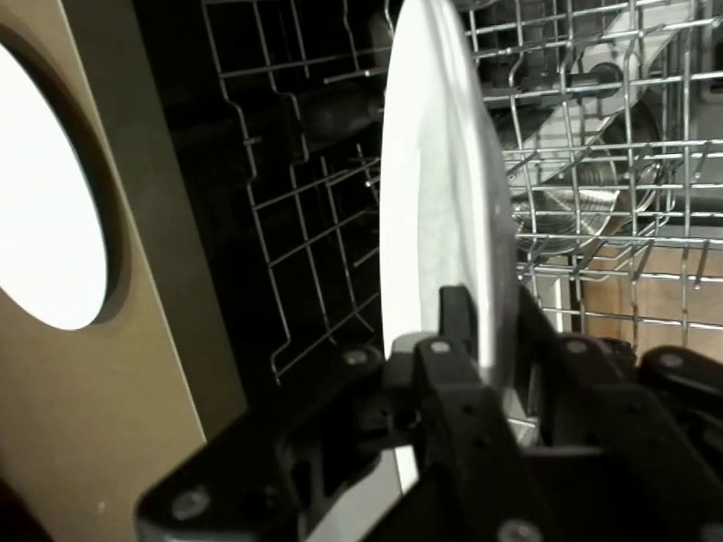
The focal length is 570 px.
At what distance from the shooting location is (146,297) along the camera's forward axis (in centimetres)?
35.5

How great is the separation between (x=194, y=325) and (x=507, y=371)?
268 millimetres

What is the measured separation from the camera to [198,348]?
14.68 inches

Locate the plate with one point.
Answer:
(442, 169)

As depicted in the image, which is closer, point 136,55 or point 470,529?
point 470,529

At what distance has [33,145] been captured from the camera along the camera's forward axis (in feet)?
1.085

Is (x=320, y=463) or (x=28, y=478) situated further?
(x=28, y=478)

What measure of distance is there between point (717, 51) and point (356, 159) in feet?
1.074

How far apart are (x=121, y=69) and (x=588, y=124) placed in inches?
14.91

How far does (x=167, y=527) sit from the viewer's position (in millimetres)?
78

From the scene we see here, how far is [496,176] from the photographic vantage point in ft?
0.475

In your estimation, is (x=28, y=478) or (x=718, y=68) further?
(x=28, y=478)

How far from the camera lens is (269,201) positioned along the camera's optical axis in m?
0.533

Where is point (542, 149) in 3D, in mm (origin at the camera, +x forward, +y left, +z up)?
(484, -155, 104)

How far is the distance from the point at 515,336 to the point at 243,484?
0.088m

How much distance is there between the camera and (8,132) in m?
0.343

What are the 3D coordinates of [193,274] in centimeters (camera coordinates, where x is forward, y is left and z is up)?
(36.7, 10.6, -0.2)

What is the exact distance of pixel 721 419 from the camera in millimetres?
108
